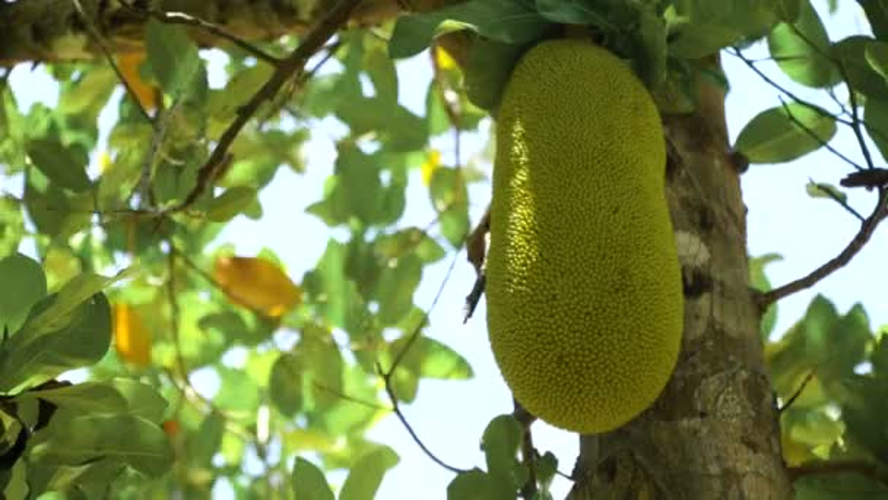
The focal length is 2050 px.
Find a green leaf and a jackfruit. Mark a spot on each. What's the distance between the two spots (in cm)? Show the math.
Green leaf: at (105, 442), depth ≈ 192.4 cm
Jackfruit: at (580, 241), depth ≈ 203.7 cm
Gap in the image plane ≈ 49.1 cm
Depth gap = 203.7 − 192.4 = 11.3 cm
Straight-line distance = √(gap in the image plane² + depth gap²) = √(49.1² + 11.3²) = 50.4 cm
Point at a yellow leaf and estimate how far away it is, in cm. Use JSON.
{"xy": [257, 285], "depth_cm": 299.4}
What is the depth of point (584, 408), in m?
1.983
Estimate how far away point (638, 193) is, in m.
2.092
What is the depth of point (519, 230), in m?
2.081
